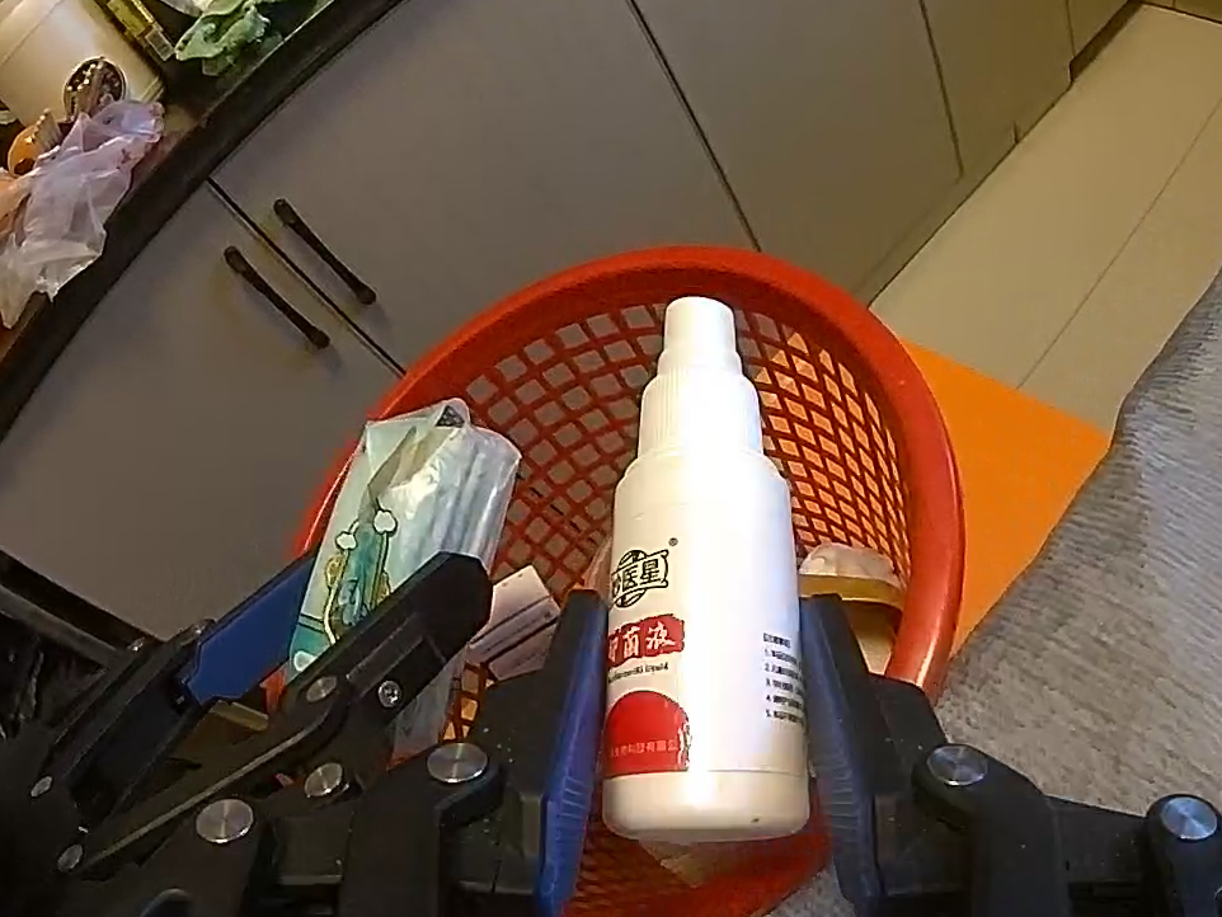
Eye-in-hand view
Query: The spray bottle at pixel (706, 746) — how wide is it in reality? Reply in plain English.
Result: Close to 28mm.
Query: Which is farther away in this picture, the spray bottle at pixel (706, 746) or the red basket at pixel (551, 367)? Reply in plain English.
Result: It's the red basket.
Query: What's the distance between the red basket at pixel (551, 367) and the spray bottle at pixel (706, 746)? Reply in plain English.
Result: Somewhere around 194mm.
